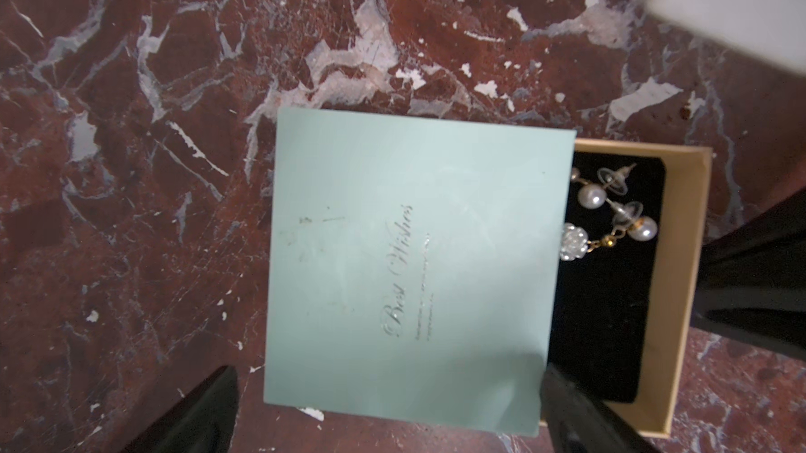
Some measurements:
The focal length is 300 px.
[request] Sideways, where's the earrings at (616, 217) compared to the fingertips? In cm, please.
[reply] right 8.9 cm
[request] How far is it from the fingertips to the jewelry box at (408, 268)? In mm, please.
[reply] 34 mm
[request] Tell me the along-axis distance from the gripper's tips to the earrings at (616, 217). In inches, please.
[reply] 1.7 in
